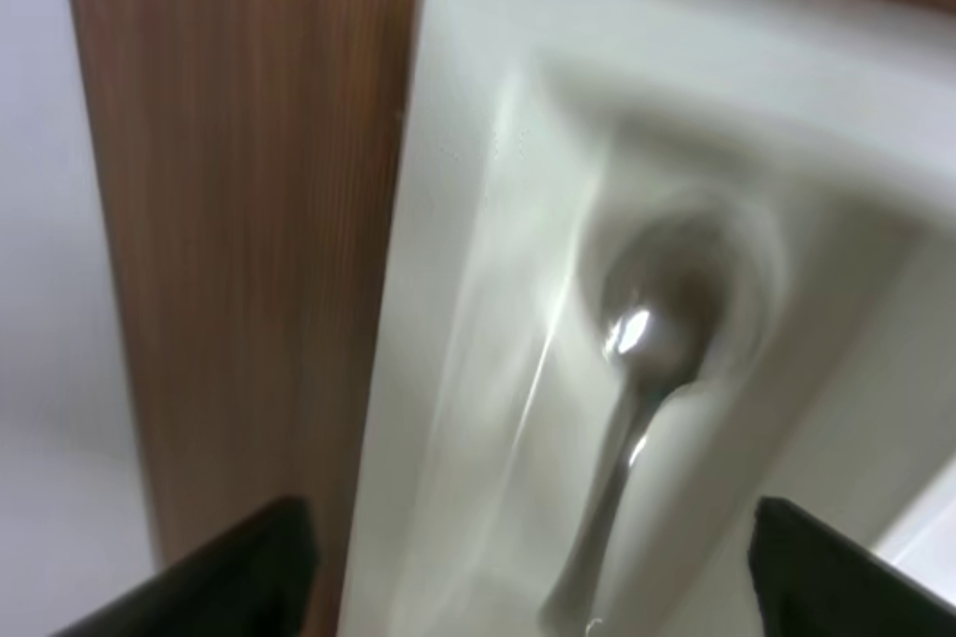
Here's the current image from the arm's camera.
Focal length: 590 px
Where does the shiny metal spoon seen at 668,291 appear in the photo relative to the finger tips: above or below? above
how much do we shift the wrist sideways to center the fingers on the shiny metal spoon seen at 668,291 right: 1.5 inches
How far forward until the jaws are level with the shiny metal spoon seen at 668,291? roughly 2.9 inches
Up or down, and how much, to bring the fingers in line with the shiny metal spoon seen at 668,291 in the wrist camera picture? up: 0.4 inches
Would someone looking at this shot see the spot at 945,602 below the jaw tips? yes
